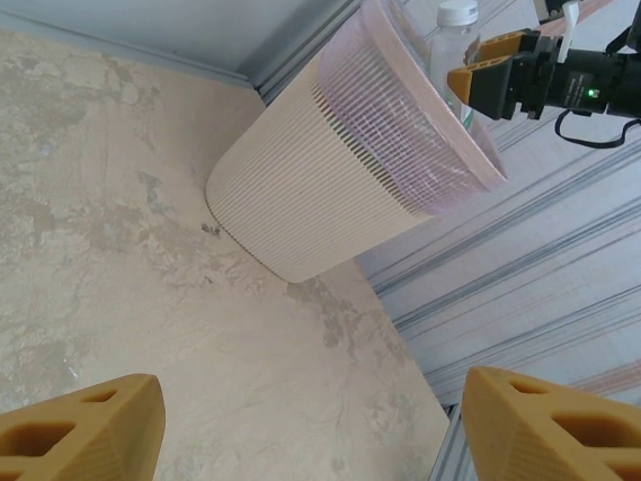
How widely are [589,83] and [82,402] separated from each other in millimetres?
485

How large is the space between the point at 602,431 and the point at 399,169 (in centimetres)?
36.3

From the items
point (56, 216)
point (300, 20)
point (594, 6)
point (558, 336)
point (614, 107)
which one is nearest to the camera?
point (56, 216)

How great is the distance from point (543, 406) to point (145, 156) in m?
0.52

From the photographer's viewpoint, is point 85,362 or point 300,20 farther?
point 300,20

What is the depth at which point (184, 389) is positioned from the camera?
39.7cm

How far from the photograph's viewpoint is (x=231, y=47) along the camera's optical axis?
0.83m

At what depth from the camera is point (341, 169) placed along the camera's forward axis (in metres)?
0.44

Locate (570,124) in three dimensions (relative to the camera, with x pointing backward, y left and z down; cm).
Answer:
(-69.1, -39.2, -18.2)

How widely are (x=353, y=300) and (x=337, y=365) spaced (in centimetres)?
14.7

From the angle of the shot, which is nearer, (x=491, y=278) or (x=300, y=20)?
(x=491, y=278)

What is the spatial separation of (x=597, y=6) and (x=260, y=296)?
65.4 centimetres

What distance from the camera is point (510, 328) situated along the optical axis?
0.77 meters

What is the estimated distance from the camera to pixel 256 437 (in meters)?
0.43

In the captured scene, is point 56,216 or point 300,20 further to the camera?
point 300,20

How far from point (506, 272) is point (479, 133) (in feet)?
0.97

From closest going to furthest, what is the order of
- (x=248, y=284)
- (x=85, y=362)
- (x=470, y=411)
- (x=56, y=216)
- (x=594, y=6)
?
(x=470, y=411) → (x=85, y=362) → (x=56, y=216) → (x=248, y=284) → (x=594, y=6)

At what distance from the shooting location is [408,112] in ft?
1.28

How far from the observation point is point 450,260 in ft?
2.63

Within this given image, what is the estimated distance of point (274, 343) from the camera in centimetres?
52.3

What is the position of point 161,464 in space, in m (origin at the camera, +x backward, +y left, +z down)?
(-0.347, 0.126, 0.178)

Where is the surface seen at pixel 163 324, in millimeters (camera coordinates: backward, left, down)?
(-415, 149, 80)

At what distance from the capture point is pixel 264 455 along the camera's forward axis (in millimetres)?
430
